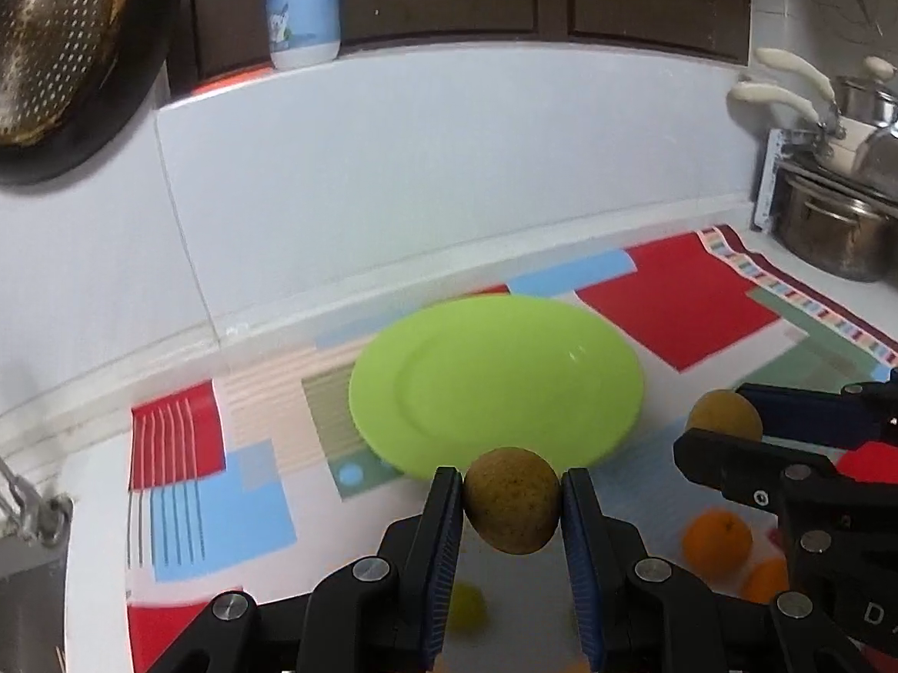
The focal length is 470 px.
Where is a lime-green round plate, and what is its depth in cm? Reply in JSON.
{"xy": [462, 378], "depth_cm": 36.6}
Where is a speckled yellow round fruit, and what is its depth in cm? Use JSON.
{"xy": [509, 483], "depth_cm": 10.7}
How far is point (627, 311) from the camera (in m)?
0.449
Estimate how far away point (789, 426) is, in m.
0.137
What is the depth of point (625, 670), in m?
0.063
